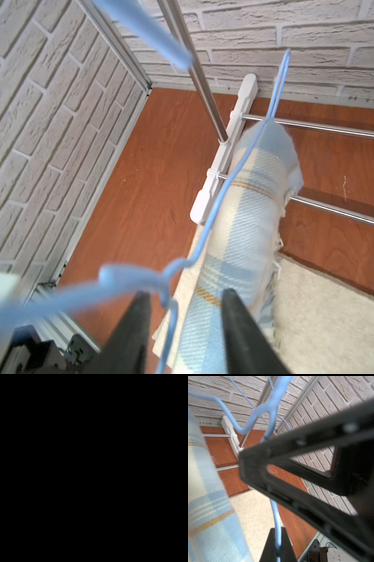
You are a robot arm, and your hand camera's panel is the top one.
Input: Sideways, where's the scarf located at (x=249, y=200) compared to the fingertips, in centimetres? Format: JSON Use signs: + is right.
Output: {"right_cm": 6.8}
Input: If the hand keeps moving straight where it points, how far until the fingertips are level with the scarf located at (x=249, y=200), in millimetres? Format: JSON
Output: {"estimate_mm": 143}
